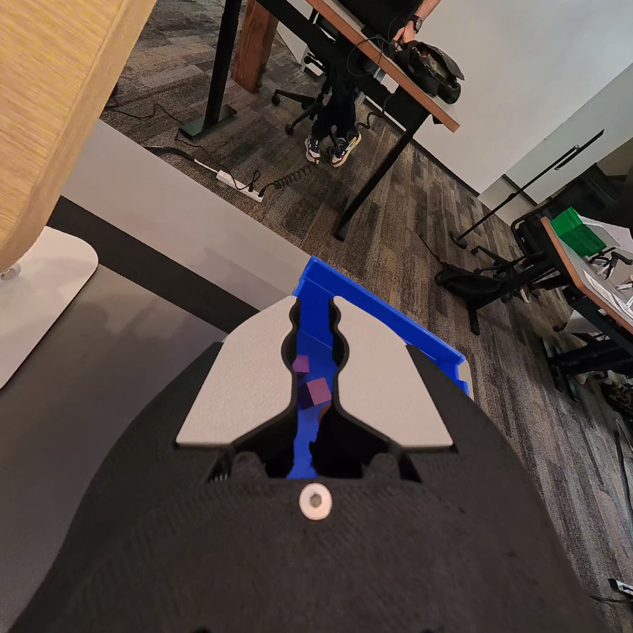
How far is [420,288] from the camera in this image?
6.458ft

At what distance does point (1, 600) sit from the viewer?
0.488 feet

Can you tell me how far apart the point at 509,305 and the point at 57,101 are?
3266mm

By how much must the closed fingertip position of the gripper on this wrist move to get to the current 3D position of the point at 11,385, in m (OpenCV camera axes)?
(-0.219, 0.058, 0.047)

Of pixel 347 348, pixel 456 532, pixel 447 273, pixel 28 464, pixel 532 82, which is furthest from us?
pixel 532 82

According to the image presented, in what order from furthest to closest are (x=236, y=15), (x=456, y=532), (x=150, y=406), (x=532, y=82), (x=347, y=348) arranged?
(x=532, y=82), (x=236, y=15), (x=347, y=348), (x=150, y=406), (x=456, y=532)

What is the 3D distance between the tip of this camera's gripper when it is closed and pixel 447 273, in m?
2.37

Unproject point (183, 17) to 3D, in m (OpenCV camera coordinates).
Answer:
(-1.098, -2.462, 2.186)

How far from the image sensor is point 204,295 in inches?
11.76

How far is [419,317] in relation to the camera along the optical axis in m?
1.78

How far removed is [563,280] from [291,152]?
212.5cm

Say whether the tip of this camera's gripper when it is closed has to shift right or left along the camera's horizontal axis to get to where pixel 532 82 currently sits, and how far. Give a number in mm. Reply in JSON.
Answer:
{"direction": "right", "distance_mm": 2422}

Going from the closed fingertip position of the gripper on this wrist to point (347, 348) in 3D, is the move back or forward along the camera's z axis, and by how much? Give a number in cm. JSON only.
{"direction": "back", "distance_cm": 5.1}

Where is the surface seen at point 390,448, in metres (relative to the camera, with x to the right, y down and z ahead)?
(0.018, 0.031, 0.063)

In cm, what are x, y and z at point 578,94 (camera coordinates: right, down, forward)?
(292.7, -248.5, 296.7)

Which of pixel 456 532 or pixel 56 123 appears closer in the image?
pixel 456 532

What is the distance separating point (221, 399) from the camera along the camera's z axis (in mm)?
73

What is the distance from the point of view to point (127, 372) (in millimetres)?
229

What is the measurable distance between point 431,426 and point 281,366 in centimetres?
4.6

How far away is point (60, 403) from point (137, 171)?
0.933 ft

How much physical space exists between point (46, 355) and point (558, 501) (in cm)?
238.5

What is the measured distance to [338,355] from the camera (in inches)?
4.09

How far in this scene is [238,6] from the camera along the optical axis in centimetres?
125.6

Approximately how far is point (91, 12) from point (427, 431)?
0.453 feet

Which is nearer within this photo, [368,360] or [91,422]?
[368,360]

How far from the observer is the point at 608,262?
5.832 ft
